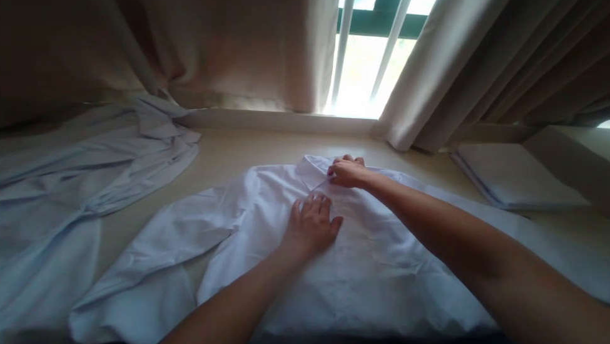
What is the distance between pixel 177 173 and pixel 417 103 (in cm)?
65.6

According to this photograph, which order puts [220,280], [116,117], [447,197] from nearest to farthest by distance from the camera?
[220,280] < [447,197] < [116,117]

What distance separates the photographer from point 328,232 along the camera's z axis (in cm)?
40.0

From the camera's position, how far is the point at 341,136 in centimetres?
82.3

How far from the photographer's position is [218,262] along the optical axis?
384mm

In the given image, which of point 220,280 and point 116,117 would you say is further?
point 116,117

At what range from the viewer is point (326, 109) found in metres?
0.680

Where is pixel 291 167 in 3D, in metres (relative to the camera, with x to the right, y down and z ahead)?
(-0.036, -0.017, 0.552)

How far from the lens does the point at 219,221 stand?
1.460ft

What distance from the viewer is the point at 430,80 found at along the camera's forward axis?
1.321ft

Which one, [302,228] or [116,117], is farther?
[116,117]

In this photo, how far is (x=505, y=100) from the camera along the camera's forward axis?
48.7 centimetres

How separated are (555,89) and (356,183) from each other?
0.705 m

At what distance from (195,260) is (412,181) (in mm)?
531

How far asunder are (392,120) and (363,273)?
50.7cm

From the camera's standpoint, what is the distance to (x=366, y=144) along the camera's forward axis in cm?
74.7

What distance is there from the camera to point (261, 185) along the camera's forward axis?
0.513 metres

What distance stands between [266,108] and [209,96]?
0.177m

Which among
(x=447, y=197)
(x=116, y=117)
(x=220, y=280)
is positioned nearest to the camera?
(x=220, y=280)

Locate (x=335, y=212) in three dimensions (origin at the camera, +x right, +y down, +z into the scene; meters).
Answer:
(0.070, 0.121, 0.461)

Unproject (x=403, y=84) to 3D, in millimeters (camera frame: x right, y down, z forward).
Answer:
(259, -305, 462)

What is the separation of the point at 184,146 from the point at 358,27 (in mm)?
644
